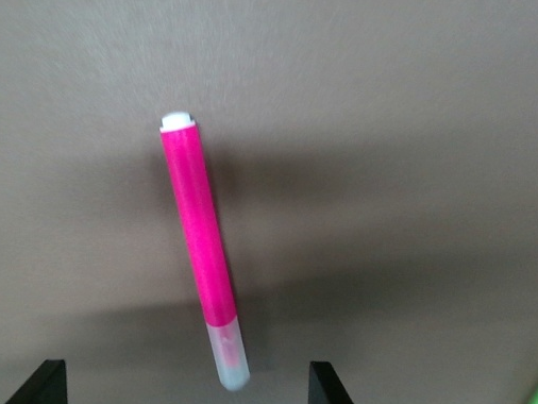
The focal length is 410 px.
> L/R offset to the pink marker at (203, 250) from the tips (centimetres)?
0.5 centimetres to the right
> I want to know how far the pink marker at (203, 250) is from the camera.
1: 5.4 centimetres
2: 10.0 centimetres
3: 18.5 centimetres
3
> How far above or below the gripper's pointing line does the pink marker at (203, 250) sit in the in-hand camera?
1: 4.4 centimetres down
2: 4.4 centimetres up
2
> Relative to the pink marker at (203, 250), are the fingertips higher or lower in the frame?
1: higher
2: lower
2
